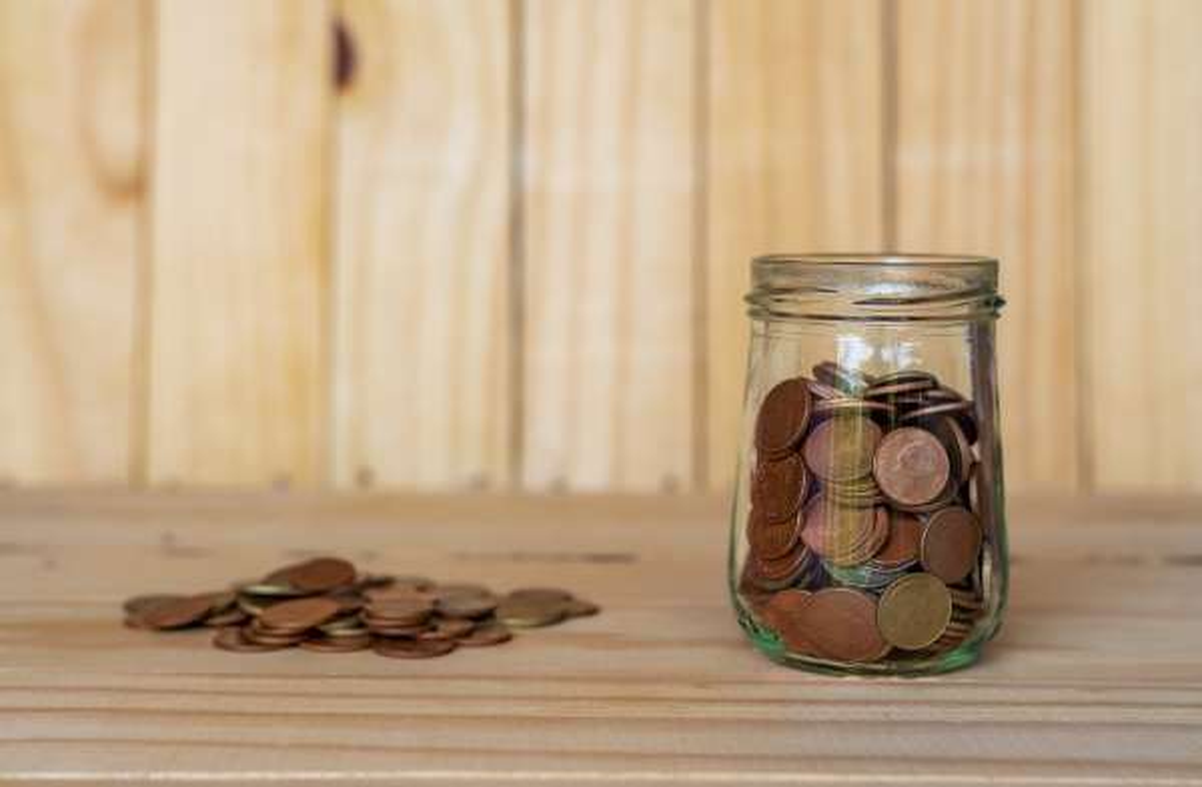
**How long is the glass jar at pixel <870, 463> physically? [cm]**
Looks like 11.4 centimetres.

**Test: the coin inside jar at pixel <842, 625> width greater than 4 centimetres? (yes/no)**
No.

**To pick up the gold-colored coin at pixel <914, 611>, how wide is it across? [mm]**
About 22 millimetres across.

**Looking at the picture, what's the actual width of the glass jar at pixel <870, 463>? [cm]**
Looks like 7.0 centimetres.

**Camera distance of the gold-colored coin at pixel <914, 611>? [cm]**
Depth: 68.3 centimetres.

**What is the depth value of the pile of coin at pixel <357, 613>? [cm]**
Approximately 76.0 centimetres.

